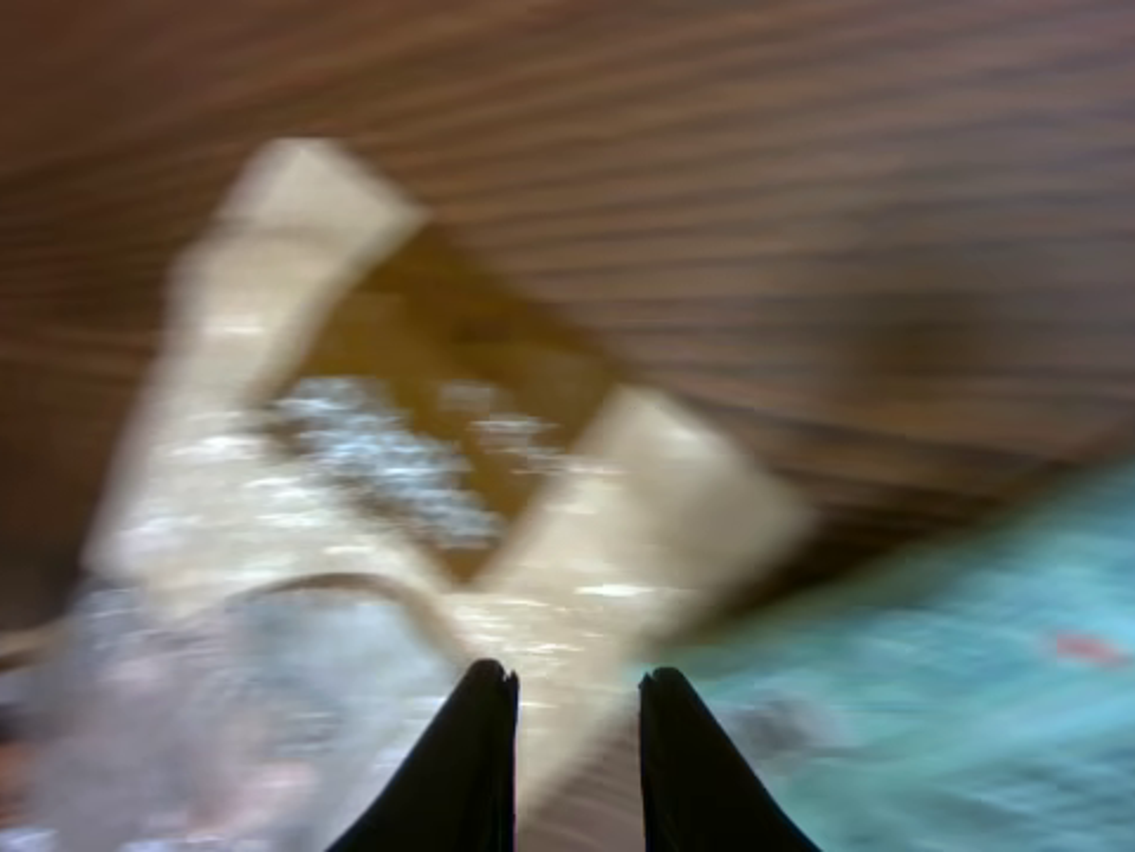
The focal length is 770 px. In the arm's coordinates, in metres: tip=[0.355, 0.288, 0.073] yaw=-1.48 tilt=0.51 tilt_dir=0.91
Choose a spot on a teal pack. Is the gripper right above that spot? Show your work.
Teal pack: pixel (1072, 689)
Going straight down, the gripper lands at: (731, 554)
Offset right in the image ≈ 0.065 m
Offset up in the image ≈ -0.020 m
Image right, in the arm's axes = (cos(yaw), sin(yaw)) = (cos(-1.48), sin(-1.48)) = (0.091, -0.996)
Image up, in the arm's axes = (-sin(yaw), cos(yaw)) = (0.996, 0.091)
Move = offset right · image right + offset up · image up = 0.065 · (0.091, -0.996) + (-0.020) · (0.996, 0.091) = (-0.014, -0.067) m
New position = tip + move = (0.355, 0.288) + (-0.014, -0.067) = (0.341, 0.221) m
Length of the move = √((-0.014)² + (-0.067)²) = 0.068 m
Lined up (within 0.02 m)? 0.068 ≥ 0.02, so no
